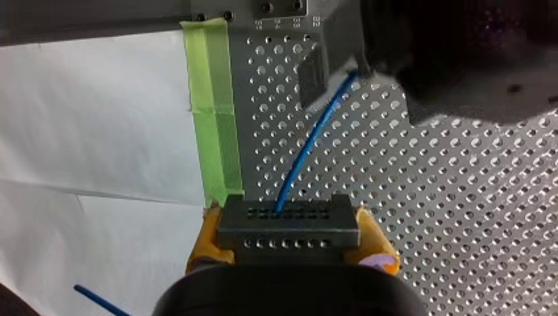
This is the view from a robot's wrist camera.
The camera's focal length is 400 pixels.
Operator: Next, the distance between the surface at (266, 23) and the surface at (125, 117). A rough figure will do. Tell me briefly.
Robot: roughly 0.21 m
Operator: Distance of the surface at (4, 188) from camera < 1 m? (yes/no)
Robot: Yes
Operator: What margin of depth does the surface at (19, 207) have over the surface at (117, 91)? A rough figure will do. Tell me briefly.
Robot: Around 0.10 m, I think.
